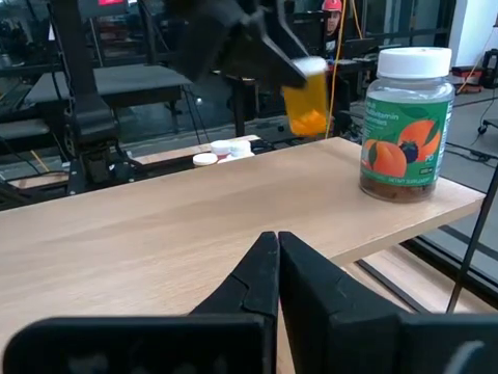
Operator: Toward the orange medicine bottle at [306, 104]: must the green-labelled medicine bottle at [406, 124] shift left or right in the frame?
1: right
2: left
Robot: 2
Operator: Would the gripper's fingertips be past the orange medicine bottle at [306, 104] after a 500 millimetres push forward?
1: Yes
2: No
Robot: 1
